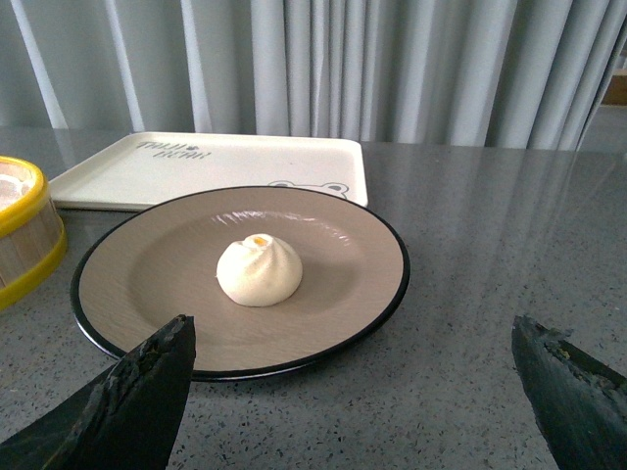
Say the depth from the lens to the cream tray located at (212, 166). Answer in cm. approximately 55.9 centimetres
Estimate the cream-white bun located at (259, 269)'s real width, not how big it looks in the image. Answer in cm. approximately 5.8 centimetres
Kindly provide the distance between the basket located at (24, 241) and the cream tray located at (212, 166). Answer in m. approximately 0.289 metres
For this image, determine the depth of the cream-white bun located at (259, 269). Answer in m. approximately 0.254 metres
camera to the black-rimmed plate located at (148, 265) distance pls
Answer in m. approximately 0.287 metres
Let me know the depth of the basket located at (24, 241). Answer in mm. approximately 302 millimetres
